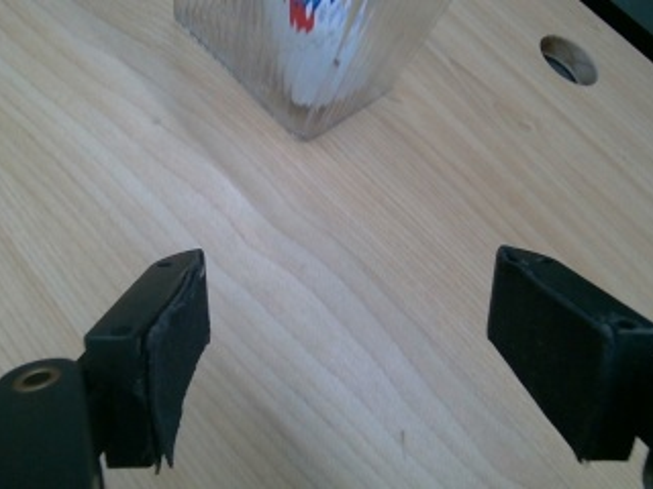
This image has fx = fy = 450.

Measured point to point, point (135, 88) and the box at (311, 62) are 83 mm apart.
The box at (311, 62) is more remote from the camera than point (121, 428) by 111 mm.
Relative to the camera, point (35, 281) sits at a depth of 151 mm.
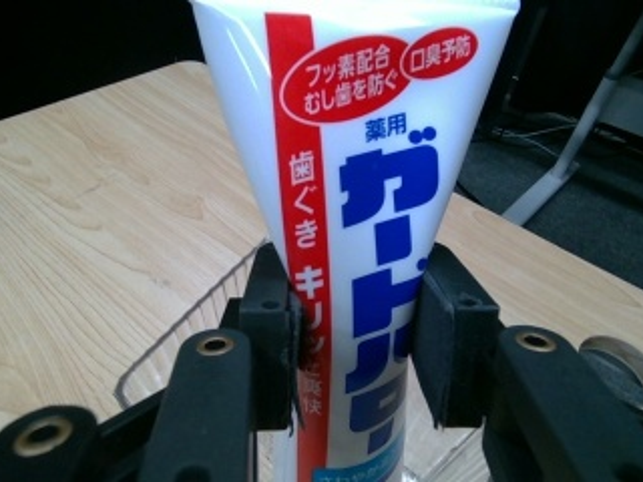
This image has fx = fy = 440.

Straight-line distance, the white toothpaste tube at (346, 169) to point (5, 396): 264 mm.
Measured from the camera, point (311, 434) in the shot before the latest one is 158 mm away.
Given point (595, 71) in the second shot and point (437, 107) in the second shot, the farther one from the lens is point (595, 71) in the second shot.
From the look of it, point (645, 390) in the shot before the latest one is 69 mm from the camera.
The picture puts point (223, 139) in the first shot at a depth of 201 mm.
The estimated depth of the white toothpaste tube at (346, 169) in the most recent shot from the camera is 72 mm.
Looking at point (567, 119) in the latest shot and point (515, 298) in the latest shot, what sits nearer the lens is point (515, 298) in the latest shot.
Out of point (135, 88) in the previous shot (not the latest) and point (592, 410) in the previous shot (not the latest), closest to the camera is point (592, 410) in the previous shot (not the latest).
